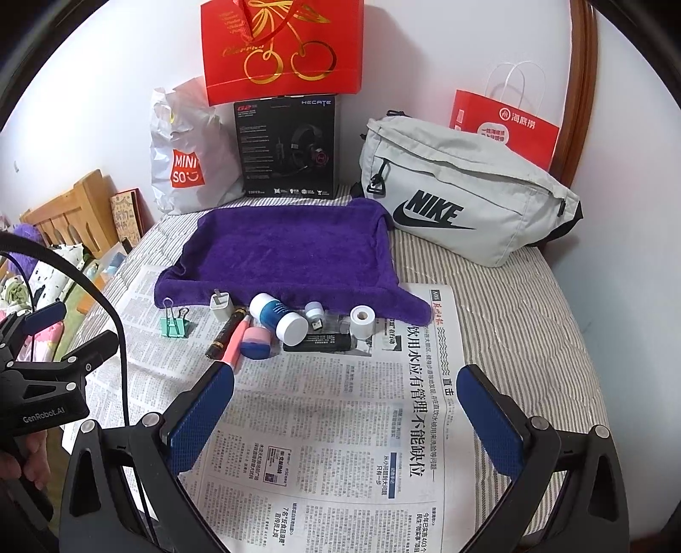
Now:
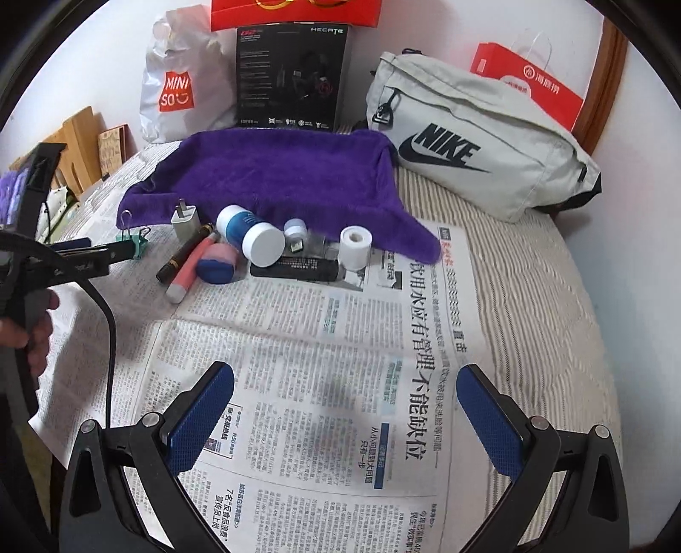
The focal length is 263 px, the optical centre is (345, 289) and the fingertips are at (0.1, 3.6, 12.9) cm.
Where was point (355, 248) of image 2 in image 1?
[363, 325]
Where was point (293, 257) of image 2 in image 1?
[316, 335]
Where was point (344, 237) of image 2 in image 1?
[353, 316]
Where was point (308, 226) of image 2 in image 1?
[324, 307]
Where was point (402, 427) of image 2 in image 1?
[406, 454]
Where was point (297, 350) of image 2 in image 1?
[326, 407]
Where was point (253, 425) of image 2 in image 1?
[300, 461]
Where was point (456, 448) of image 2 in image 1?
[448, 467]
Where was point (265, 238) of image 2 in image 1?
[294, 325]
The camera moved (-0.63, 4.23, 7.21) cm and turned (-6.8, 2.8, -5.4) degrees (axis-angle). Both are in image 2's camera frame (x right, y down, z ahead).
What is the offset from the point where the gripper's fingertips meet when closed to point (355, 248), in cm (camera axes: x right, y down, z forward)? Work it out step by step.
Match in image 1: (363, 325)
Lens distortion: small
Corrected for the turn = (363, 325) rotated by (6.8, -2.8, 5.4) degrees = (348, 294)
Shift in y = 294 - 248 = 46 px
Pixels from centre = 294 - 289 = 5 px
Depth = (focal length * move down - pixels from centre * move ahead) / shift = (263 * 4.23 - 5 * 7.21) / 46 = (1112.49 - 36.05) / 46 = 1076.44 / 46 = 23.4 cm
Right of the camera = (x - centre x) * depth / focal length = (355 - 345) * 23.4 / 263 = 0.9 cm
Down from the camera = (y - centre y) * depth / focal length = (248 - 289) * 23.4 / 263 = -3.6 cm
Offset = (right, down, depth) - fingertips = (0.9, -3.6, 23.4) - (0.1, 3.6, 12.9) = (0.8, -7.2, 10.5) cm
Is that point where the fingertips would close? no
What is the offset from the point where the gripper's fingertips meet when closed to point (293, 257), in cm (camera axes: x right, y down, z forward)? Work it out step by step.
Match in image 1: (316, 335)
Lens distortion: small
Corrected for the turn = (316, 335) rotated by (6.8, -2.8, 5.4) degrees = (301, 300)
Shift in y = 300 - 257 = 43 px
Pixels from centre = 300 - 289 = 11 px
Depth = (focal length * move down - pixels from centre * move ahead) / shift = (263 * 4.23 - 11 * 7.21) / 43 = (1112.49 - 79.31) / 43 = 1033.18 / 43 = 24.0 cm
Right of the camera = (x - centre x) * depth / focal length = (293 - 345) * 24.0 / 263 = -4.7 cm
Down from the camera = (y - centre y) * depth / focal length = (257 - 289) * 24.0 / 263 = -2.9 cm
Offset = (right, down, depth) - fingertips = (-4.7, -2.9, 24.0) - (0.1, 3.6, 12.9) = (-4.8, -6.5, 11.1) cm
Is that point where the fingertips would close? no
